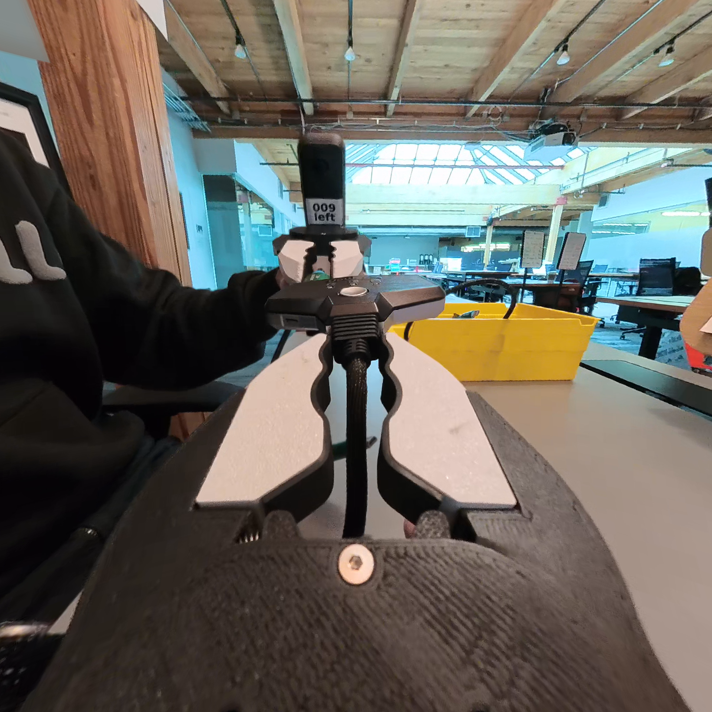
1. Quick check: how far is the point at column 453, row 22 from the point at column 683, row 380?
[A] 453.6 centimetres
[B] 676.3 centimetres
A
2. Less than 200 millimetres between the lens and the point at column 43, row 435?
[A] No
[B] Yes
A
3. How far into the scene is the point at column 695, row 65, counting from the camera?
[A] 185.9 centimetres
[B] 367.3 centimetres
B
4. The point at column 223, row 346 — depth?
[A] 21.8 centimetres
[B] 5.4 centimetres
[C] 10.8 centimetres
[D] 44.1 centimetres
D
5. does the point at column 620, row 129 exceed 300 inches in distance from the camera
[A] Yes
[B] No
B
